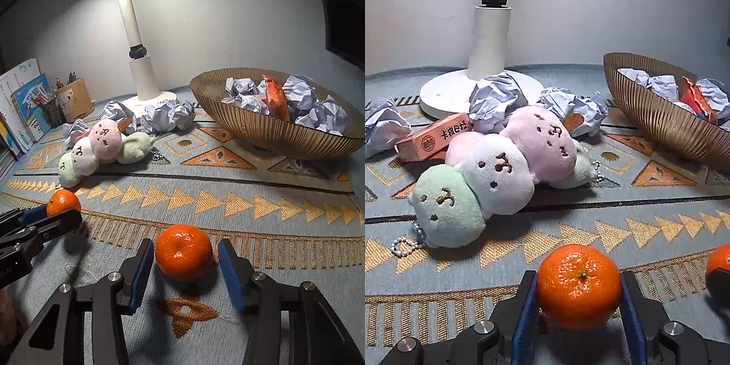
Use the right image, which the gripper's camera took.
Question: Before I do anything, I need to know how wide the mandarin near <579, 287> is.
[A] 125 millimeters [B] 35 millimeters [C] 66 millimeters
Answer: [B]

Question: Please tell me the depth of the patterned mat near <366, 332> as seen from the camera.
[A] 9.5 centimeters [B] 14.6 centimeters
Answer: [A]

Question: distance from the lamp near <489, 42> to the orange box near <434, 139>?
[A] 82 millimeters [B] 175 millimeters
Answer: [B]

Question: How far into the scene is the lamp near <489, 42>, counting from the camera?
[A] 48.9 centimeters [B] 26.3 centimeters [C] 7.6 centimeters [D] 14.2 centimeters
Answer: [B]

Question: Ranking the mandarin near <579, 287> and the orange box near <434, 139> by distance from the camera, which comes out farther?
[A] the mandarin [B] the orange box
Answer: [B]

